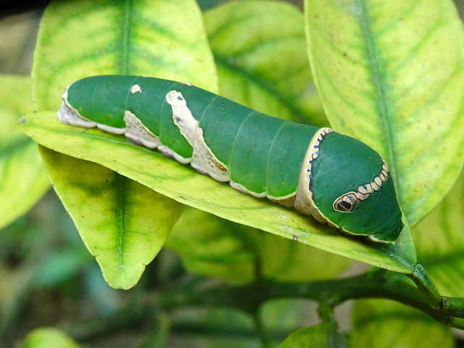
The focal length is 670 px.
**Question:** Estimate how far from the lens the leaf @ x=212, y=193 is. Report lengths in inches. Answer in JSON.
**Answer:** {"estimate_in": 3.4}

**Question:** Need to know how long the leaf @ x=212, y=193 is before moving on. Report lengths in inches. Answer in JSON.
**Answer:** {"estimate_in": 2.0}

